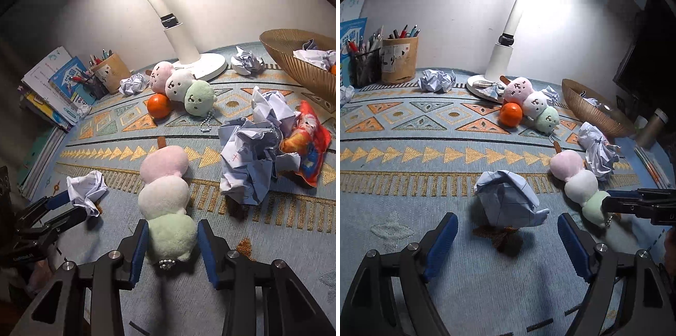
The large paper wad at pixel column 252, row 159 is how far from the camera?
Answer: around 0.099 m
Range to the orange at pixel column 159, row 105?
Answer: around 0.224 m
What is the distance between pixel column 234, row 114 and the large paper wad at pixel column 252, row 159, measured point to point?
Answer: around 0.114 m
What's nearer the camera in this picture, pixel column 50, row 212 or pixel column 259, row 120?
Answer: pixel column 259, row 120
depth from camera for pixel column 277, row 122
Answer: around 0.112 m
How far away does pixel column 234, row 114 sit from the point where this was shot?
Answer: around 0.189 m
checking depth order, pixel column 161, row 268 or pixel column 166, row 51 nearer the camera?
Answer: pixel column 161, row 268
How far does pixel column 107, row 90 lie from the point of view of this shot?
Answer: around 0.512 m
